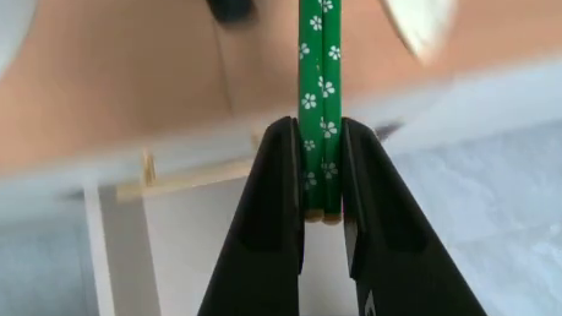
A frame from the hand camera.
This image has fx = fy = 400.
What distance separates the spot at pixel (527,192) from the camera?
1: 1898 millimetres
2: 2722 millimetres
3: 1323 millimetres
4: 922 millimetres
=> 4: 922 millimetres
So how far away from us is the spot at pixel (224,99) in this picture?
1: 225 millimetres
2: 382 millimetres
3: 648 millimetres
4: 132 millimetres
=> 1: 225 millimetres
Tell me: the spot at pixel (353,39) or the spot at pixel (165,300), which is nearer the camera?
1: the spot at pixel (353,39)
2: the spot at pixel (165,300)
=> 1: the spot at pixel (353,39)
